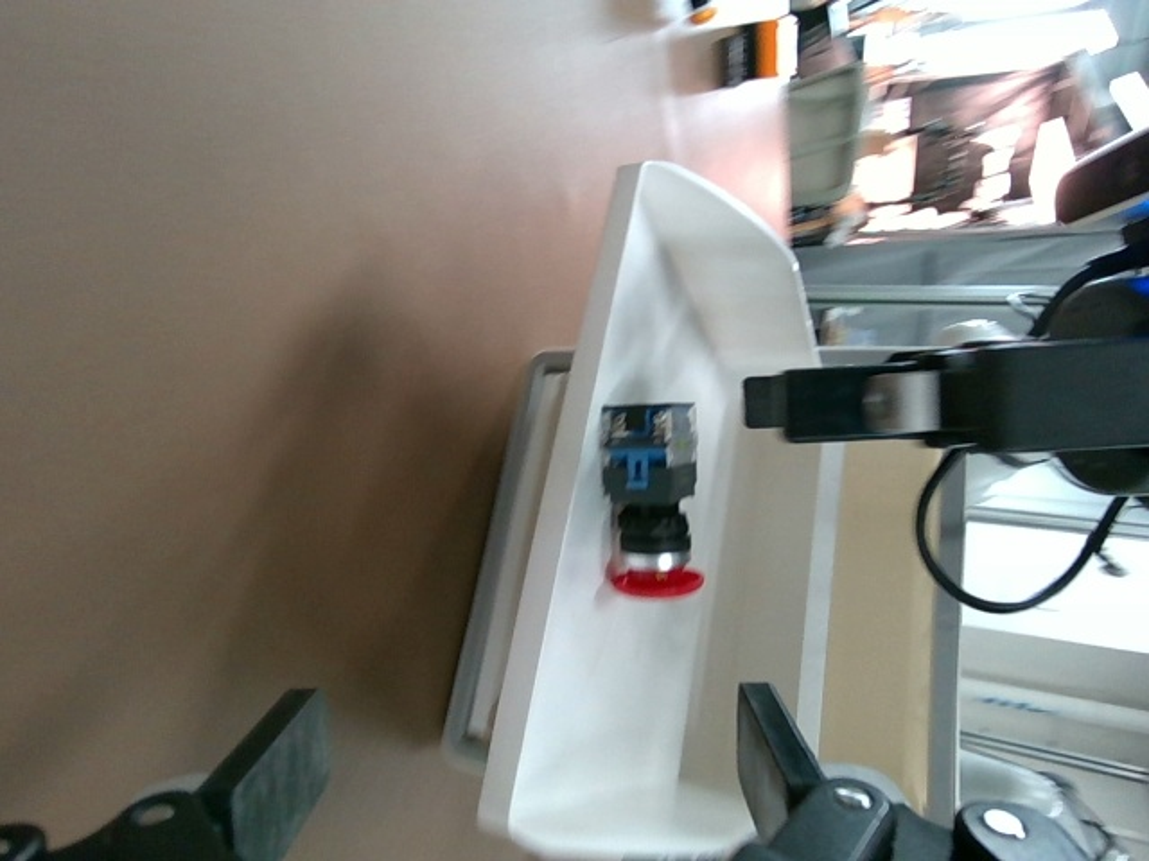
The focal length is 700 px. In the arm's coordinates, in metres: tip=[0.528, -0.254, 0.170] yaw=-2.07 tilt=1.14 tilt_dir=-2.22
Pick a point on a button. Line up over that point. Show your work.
Button: pixel (650, 495)
Going straight down, the gripper lands at: (81, 579)
Error right in the image ≈ 0.125 m
Error up in the image ≈ 0.013 m
Image right, in the arm's axes = (cos(yaw), sin(yaw)) = (cos(-2.07), sin(-2.07)) = (-0.479, -0.878)
Image up, in the arm's axes = (-sin(yaw), cos(yaw)) = (0.878, -0.479)
Move = error right · image right + error up · image up = 0.125 · (-0.479, -0.878) + 0.013 · (0.878, -0.479) = (-0.048, -0.116) m
New position = tip + move = (0.528, -0.254) + (-0.048, -0.116) = (0.480, -0.370) m
Length of the move = √((-0.048)² + (-0.116)²) = 0.126 m
Lined up before the move (within 0.02 m)? 0.126 ≥ 0.02, so no
